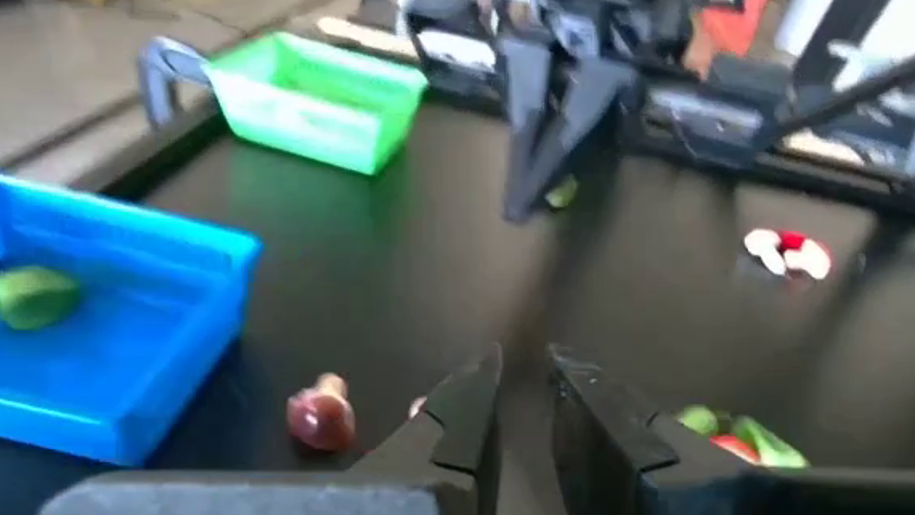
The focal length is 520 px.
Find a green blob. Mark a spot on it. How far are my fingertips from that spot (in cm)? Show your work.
Where the fingertips would meet: pixel (529, 371), depth ≈ 11.0 cm
Green blob: pixel (34, 294), depth ≈ 24.7 cm
Ahead = object depth − fingertip depth = 24.7 − 11.0 = 13.7 cm
Right of the fingertips ≈ -22.4 cm
Down from the fingertips ≈ -1.2 cm
Distance = √(ahead² + right² + down²) = √(13.7² + (-22.4)² + (-1.2)²) = 26.3 cm
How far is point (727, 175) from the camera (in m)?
0.572
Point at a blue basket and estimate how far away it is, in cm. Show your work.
Position in the image: (81, 387)
Opposite edges: (55, 450), (114, 203)
Size in pixels = √((114 − 55)² + (450 − 203)²) = 254 px
Physical size ≈ 12.0 cm
Distance from the camera = focal length × physical size ÷ size in pixels = 520 × 12.0 ÷ 254 = 24.6 cm
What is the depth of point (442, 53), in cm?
28.6
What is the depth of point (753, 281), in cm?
42.1
